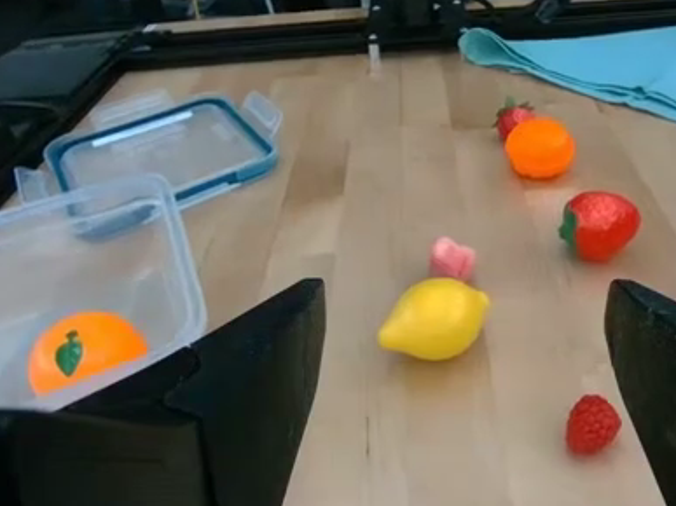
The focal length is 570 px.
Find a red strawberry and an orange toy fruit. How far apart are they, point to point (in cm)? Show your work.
Red strawberry: pixel (593, 419), depth ~ 26.3 cm
Orange toy fruit: pixel (91, 341), depth ~ 27.6 cm
Gap in the image plane ~ 24.4 cm
Depth gap = 27.6 - 26.3 = 1.3 cm
Distance = sqrt(gap in the image plane**2 + depth gap**2) = sqrt(24.4**2 + 1.3**2) = 24.4 cm
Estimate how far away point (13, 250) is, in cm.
41.6
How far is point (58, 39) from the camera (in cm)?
321.0
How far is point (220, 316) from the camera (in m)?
0.351
